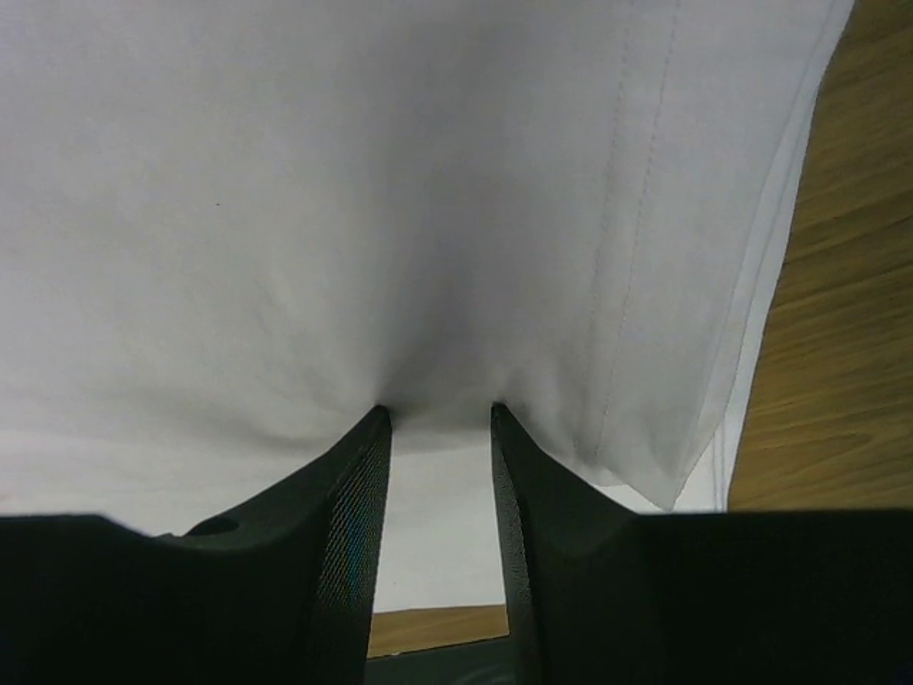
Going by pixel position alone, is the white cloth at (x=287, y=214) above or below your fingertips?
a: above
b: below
a
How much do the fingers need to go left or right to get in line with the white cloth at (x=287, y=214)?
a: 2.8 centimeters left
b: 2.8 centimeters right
a
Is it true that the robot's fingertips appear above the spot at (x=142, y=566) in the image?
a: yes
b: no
a
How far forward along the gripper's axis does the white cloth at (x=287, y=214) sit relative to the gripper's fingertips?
0.9 centimeters
